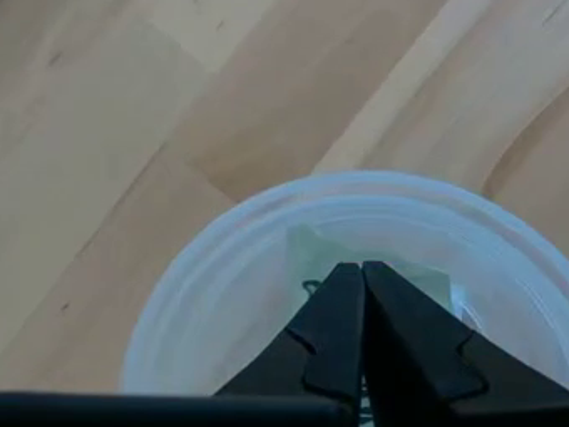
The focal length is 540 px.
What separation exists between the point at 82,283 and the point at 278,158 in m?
0.077

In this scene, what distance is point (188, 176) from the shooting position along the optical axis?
176 millimetres

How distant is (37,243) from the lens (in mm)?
186

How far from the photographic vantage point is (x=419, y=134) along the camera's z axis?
160 mm

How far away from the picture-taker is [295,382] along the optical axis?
61mm

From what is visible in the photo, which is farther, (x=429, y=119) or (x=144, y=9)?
(x=144, y=9)

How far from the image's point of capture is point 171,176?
177mm

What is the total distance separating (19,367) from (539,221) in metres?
0.170

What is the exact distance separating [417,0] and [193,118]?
8.0 centimetres

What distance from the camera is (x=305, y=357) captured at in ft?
0.220

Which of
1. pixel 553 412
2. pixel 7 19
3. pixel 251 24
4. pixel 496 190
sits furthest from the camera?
pixel 7 19

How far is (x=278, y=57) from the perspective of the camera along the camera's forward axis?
0.567 ft

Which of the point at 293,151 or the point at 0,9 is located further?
the point at 0,9

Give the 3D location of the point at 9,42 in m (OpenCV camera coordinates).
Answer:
(-0.102, -0.063, 0.198)

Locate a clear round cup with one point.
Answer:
(238, 248)

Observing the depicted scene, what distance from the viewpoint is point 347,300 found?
8.5 cm

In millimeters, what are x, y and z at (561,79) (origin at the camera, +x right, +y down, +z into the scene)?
(79, -38, 152)
